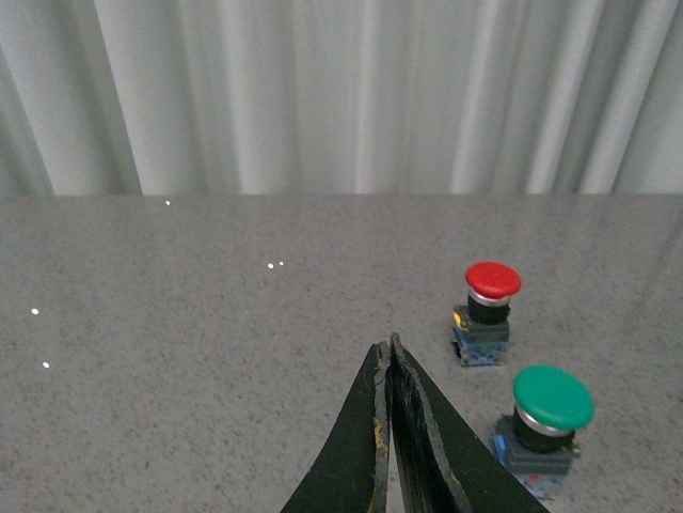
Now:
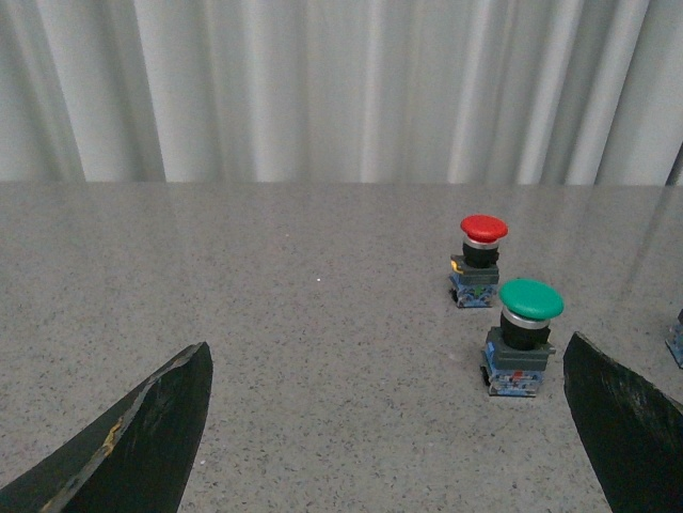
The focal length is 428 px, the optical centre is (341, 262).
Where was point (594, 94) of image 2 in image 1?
[615, 96]
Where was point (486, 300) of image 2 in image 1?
[494, 358]
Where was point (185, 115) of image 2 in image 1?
[159, 124]
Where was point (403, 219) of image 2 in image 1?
[401, 242]
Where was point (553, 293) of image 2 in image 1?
[581, 392]
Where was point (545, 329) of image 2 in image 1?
[569, 436]
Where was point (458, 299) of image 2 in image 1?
[462, 356]
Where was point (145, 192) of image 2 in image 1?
[119, 209]
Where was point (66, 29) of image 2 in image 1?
[19, 29]
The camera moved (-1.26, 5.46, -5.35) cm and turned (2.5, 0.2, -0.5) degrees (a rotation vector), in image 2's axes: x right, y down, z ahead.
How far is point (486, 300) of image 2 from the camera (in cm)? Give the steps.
Match in image 1: (494, 358)
Lens distortion: small
Without the rotation = (494, 358) rotated by (-2.5, -0.2, 0.5) degrees = (493, 379)
Shift in y = 379 − 300 = 79 px
Pixels from centre = 379 − 262 = 117 px
Depth = (focal length × move down − pixels from centre × move ahead) / shift = (428 × 5.46 − 117 × (-5.35)) / 79 = (2336.88 − (-625.95)) / 79 = 2962.83 / 79 = 37.5 cm
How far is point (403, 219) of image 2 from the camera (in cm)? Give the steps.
Match in image 1: (401, 242)
Lens distortion: small
Without the rotation = (401, 242) rotated by (-2.5, -0.2, 0.5) degrees = (400, 261)
Shift in y = 261 − 219 = 42 px
Pixels from centre = 261 − 262 = -1 px
Depth = (focal length × move down − pixels from centre × move ahead) / shift = (428 × 5.46 − (-1) × (-5.35)) / 42 = (2336.88 − 5.35) / 42 = 2331.53 / 42 = 55.5 cm
